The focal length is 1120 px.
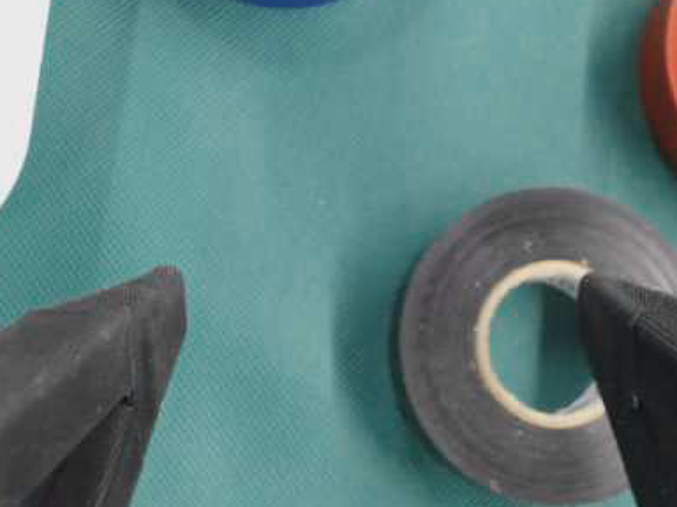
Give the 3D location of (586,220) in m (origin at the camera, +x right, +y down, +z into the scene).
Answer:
(0.055, -0.007, 0.250)

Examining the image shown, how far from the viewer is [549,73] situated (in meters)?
0.273

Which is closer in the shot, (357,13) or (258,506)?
(258,506)

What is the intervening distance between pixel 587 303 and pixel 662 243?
0.326 feet

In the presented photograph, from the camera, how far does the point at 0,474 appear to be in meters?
0.098

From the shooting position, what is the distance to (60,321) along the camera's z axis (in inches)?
5.14

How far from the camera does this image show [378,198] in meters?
0.263

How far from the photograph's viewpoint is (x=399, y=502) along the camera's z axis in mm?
253

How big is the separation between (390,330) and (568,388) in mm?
44

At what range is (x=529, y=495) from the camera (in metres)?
0.239

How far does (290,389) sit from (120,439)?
0.115 meters

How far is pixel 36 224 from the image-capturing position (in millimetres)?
252

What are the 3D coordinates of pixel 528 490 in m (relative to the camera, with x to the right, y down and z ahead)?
(0.041, 0.051, 0.239)

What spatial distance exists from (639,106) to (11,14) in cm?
14.9

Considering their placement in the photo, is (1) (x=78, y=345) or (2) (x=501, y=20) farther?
(2) (x=501, y=20)

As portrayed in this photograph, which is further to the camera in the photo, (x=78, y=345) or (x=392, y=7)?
(x=392, y=7)

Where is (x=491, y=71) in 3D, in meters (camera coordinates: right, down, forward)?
(0.037, -0.044, 0.271)

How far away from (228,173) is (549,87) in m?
0.081

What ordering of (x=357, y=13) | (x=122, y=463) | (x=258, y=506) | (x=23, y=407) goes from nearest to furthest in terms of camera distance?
(x=23, y=407), (x=122, y=463), (x=258, y=506), (x=357, y=13)

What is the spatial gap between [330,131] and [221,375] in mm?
63

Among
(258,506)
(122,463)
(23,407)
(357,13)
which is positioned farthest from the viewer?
(357,13)

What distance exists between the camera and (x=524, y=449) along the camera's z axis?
0.789ft

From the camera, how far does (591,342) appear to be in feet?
0.524
